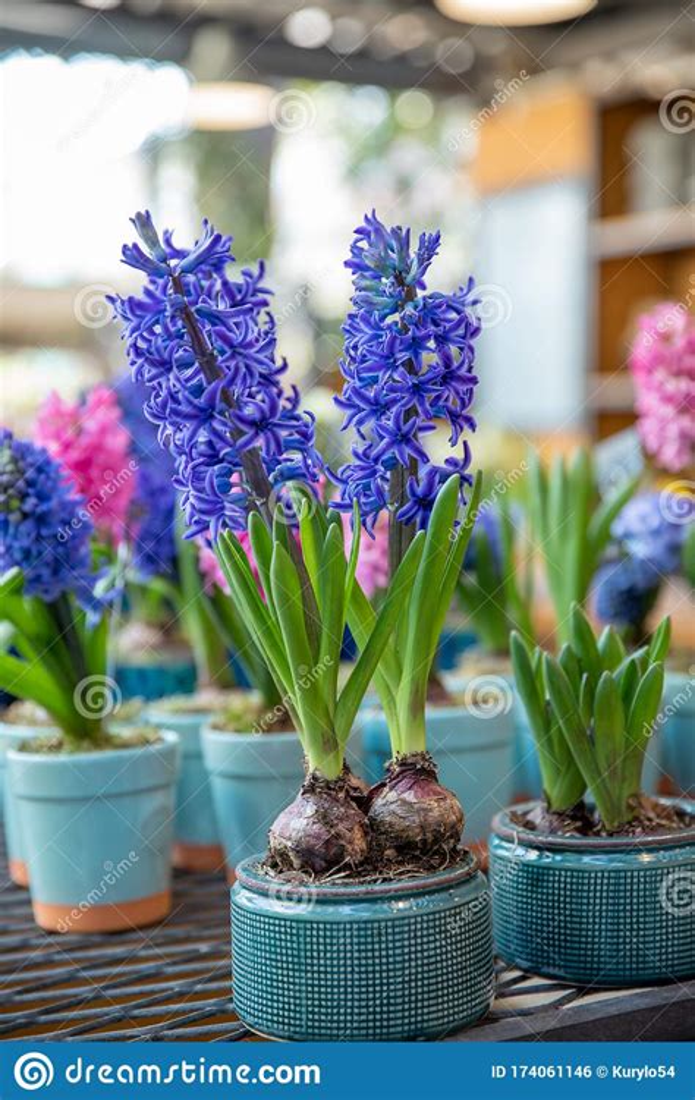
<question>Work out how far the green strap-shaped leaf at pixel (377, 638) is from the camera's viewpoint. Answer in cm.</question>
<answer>121.4 centimetres from the camera.</answer>
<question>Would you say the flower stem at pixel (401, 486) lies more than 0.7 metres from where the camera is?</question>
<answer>yes</answer>
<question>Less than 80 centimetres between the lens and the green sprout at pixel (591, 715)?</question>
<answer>no</answer>
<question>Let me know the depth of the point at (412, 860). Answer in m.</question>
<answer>It's roughly 1.201 metres from the lens.</answer>
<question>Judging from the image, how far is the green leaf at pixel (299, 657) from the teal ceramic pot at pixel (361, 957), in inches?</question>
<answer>It's about 6.5 inches.</answer>
